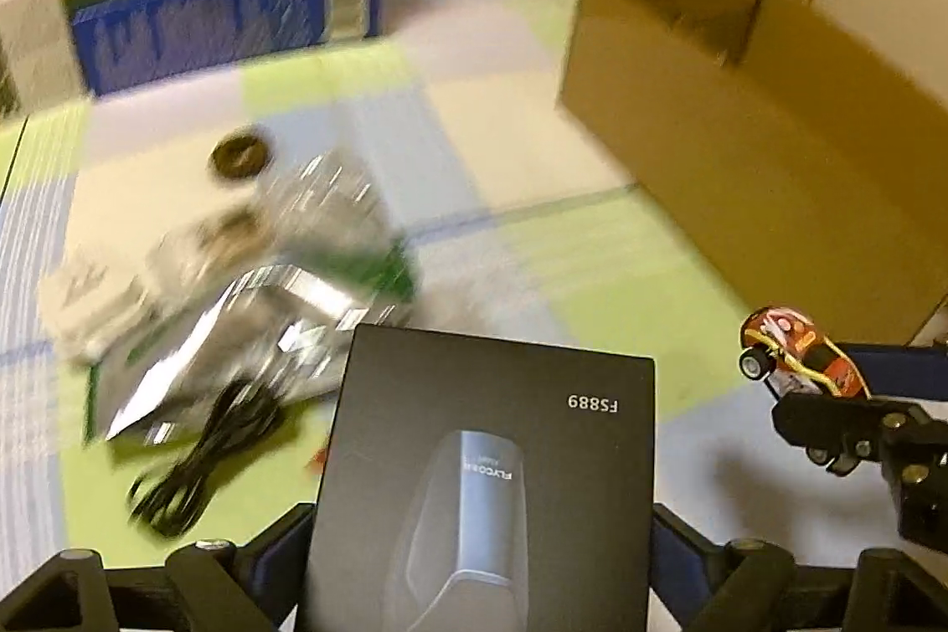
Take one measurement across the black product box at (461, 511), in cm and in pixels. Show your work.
True size ≈ 7.5 cm
Edges: (319, 497), (649, 531)
Size in pixels = sqrt((649 - 319)^2 + (531 - 497)^2) = 332 px
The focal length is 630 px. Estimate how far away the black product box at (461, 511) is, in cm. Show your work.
Depth = focal length * true size / size in pixels = 630 * 7.5 / 332 = 14.2 cm
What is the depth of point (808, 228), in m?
0.302
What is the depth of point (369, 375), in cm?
15.1
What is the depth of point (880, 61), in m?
0.388
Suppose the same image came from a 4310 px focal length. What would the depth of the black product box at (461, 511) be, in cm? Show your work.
Depth = focal length * true size / size in pixels = 4310 * 7.5 / 332 = 97.4 cm
